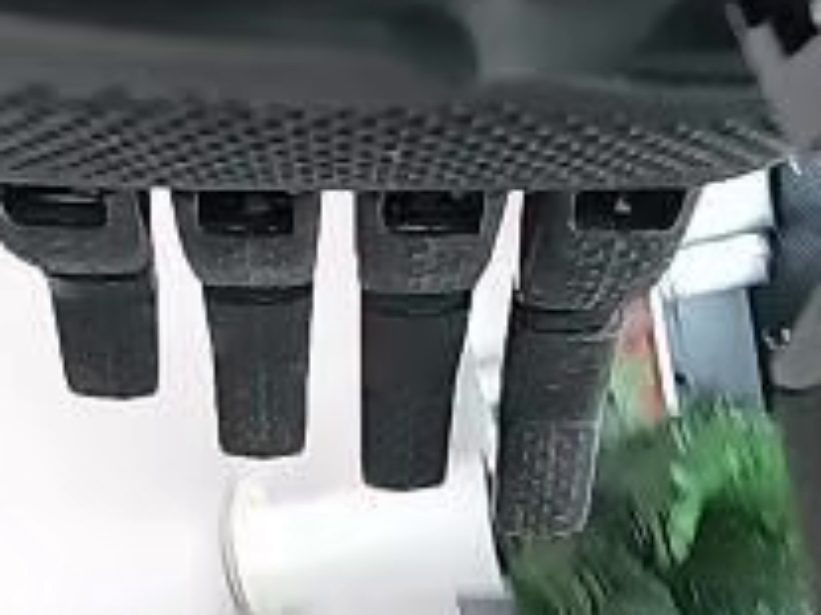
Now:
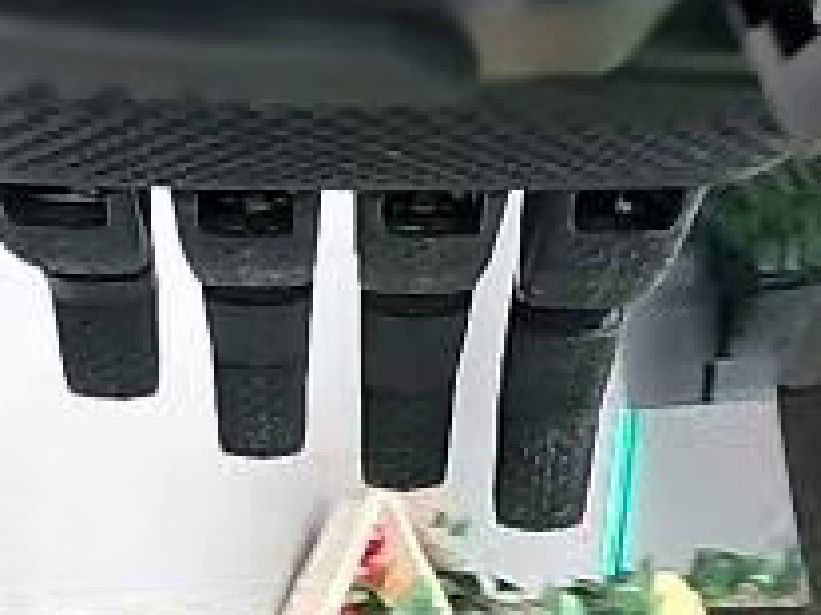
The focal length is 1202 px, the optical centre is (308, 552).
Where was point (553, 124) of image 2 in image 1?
on the gripper
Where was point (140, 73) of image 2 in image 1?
on the gripper
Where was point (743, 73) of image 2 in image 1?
on the gripper
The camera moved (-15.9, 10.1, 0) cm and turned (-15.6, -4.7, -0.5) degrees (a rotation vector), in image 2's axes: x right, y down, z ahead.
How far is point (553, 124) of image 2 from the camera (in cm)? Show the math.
Match in image 1: it moves with the camera, so can't triangulate
Depth ≈ 7.5 cm
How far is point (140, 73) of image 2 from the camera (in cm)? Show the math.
Match in image 1: it moves with the camera, so can't triangulate
Depth ≈ 6.5 cm
